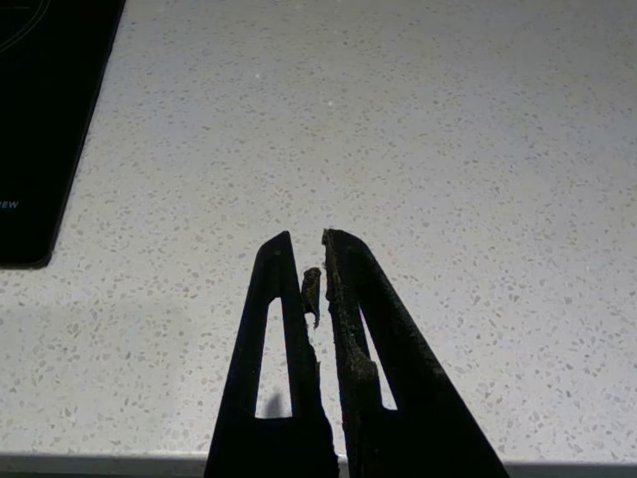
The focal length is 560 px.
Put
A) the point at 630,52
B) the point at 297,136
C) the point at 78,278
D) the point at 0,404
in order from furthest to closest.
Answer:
the point at 630,52 > the point at 297,136 > the point at 78,278 > the point at 0,404

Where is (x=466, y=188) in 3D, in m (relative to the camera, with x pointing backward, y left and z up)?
(-0.343, -0.088, 0.030)

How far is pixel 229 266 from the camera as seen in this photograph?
0.303 meters

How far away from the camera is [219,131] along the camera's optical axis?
14.29 inches

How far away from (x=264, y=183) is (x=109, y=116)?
0.122 metres

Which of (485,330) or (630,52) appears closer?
(485,330)

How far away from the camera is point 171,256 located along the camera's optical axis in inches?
11.99

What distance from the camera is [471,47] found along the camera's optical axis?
16.67 inches

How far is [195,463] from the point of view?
0.245 m

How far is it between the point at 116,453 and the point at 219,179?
0.553ft

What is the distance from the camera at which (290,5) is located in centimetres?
44.9

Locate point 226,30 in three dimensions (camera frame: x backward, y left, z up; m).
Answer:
(-0.427, 0.072, 0.159)

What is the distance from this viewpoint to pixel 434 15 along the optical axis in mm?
445

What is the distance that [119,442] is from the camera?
0.244 meters

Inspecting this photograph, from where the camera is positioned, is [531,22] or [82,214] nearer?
[82,214]

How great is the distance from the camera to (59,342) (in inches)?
10.65

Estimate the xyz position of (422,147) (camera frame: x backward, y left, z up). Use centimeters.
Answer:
(-36.2, -6.5, 5.8)

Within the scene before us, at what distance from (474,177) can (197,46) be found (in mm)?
224

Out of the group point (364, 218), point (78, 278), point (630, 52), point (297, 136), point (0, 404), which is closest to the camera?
point (0, 404)

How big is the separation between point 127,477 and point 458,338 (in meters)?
0.177

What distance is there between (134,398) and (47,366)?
0.161 ft

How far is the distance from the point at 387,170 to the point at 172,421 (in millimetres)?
195

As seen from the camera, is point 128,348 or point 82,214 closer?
point 128,348
